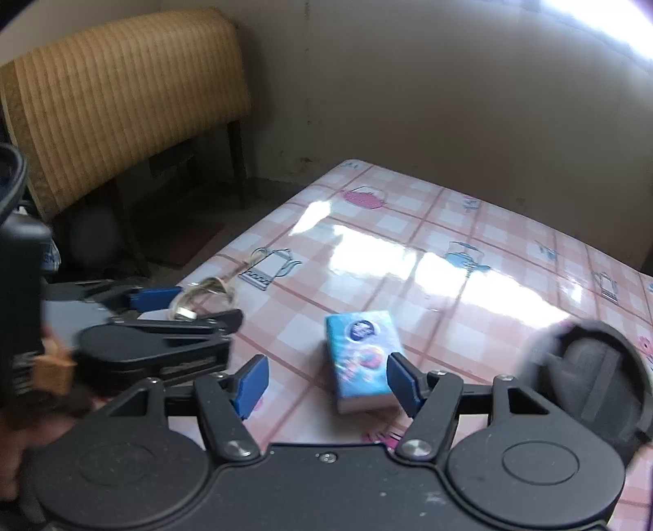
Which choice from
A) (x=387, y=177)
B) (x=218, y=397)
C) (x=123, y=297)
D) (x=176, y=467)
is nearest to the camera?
(x=176, y=467)

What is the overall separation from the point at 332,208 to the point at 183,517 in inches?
14.87

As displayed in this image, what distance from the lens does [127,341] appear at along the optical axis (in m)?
0.12

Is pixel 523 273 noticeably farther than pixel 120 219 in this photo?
No

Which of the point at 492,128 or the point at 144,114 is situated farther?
the point at 492,128

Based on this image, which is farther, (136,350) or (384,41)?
(384,41)

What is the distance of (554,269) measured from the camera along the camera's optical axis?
1.003ft

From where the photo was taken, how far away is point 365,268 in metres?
0.30

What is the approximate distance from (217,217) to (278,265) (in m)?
0.96

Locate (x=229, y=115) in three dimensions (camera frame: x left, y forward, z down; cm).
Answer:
(30.0, 78.2, -52.9)

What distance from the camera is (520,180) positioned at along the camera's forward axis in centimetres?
79.0

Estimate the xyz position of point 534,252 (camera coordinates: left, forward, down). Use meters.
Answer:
(-0.268, 0.328, -0.049)

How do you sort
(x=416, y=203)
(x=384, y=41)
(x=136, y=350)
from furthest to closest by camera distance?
(x=384, y=41) → (x=416, y=203) → (x=136, y=350)

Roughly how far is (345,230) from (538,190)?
82.7 cm

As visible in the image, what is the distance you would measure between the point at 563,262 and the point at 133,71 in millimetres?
946

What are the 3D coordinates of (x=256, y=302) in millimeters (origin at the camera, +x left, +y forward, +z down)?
(64, 268, 12)

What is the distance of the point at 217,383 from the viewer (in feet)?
0.29

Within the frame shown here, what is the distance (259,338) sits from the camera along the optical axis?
0.792 feet

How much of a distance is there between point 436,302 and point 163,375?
9.26 inches

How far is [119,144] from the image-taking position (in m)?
0.55

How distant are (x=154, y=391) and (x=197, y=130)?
34.01 inches

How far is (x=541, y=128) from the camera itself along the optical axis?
2.135ft

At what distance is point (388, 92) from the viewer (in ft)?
2.61
